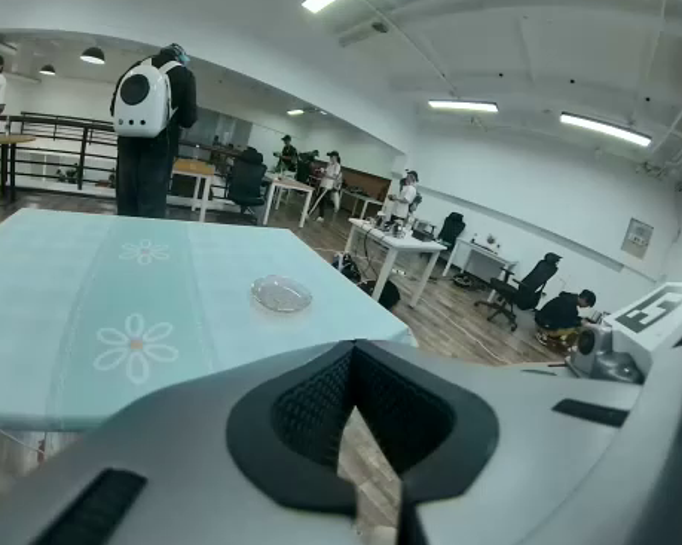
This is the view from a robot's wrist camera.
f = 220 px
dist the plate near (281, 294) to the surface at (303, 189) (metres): 3.08
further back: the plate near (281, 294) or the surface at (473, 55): surface at (473, 55)
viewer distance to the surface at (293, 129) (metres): 5.17
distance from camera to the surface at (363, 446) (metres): 1.03
